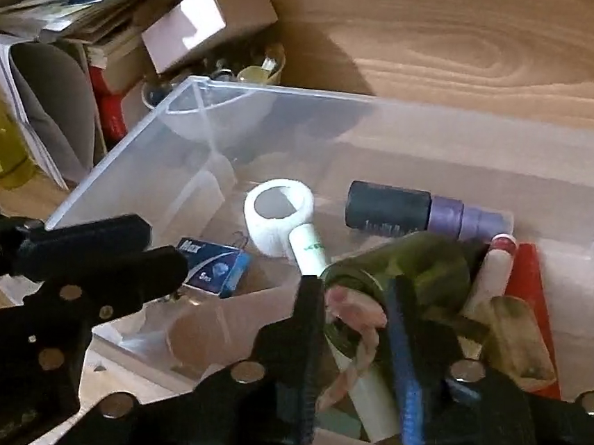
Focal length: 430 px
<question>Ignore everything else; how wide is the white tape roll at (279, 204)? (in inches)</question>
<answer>1.4</answer>
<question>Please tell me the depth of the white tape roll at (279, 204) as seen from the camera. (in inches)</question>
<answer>9.2</answer>
